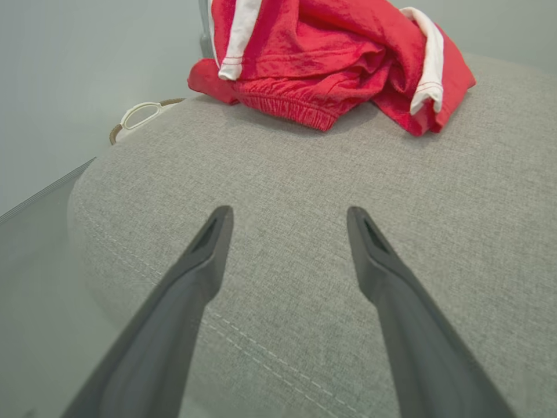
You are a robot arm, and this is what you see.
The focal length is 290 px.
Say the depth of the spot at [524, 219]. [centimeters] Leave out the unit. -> 17.5
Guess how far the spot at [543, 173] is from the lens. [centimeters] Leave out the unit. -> 19.6
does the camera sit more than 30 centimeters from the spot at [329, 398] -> no
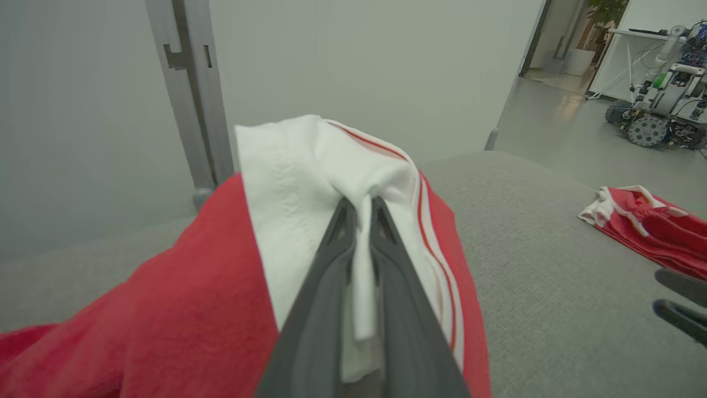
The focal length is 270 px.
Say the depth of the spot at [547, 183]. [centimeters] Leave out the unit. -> 44.6
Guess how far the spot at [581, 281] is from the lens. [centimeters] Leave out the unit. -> 26.0
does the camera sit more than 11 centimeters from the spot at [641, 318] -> yes
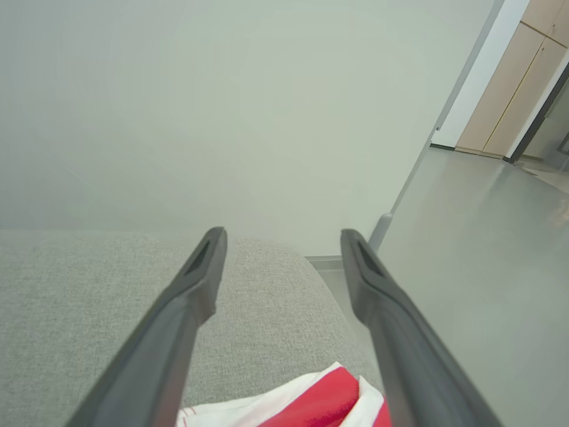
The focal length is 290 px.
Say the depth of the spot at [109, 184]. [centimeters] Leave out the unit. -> 54.7
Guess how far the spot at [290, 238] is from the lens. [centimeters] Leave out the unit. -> 76.8
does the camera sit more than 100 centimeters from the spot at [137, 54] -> no
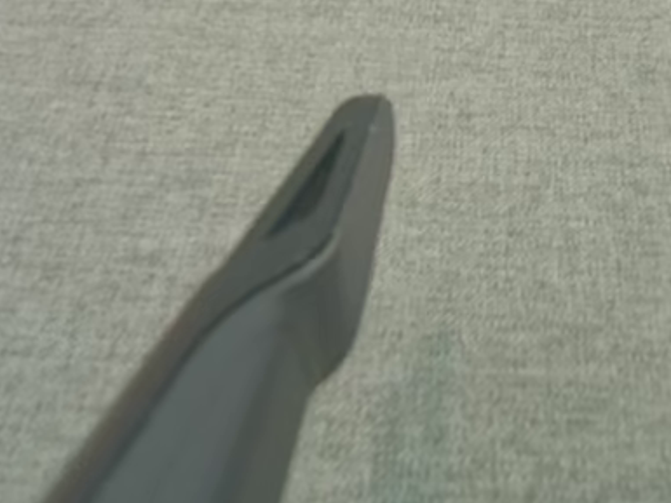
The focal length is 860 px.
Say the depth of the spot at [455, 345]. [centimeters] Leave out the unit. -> 14.2
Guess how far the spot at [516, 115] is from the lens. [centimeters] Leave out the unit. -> 16.1
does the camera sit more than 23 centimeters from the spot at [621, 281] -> no
